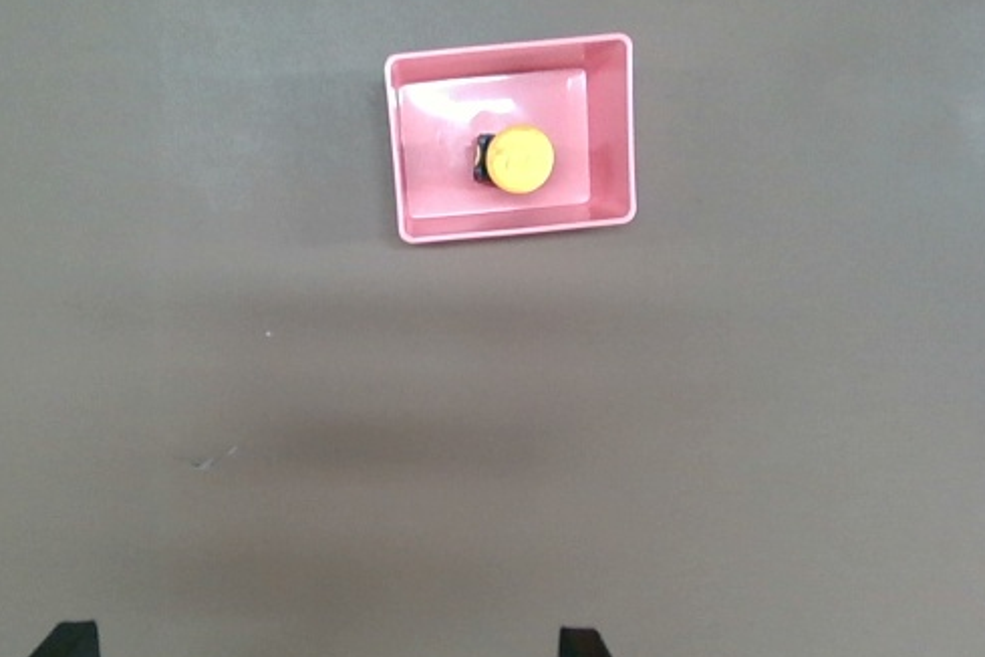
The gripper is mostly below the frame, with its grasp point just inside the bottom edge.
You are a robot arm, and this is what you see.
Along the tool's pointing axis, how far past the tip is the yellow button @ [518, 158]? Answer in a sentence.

In the gripper's forward direction, the gap from the tips to the yellow button @ [518, 158] measures 11.8 in.

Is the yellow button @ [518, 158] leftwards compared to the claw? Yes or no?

No.

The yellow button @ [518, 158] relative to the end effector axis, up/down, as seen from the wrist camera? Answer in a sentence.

In the eye-in-hand camera, the up/down gap between the gripper's aim and the yellow button @ [518, 158] is 5.7 in up.

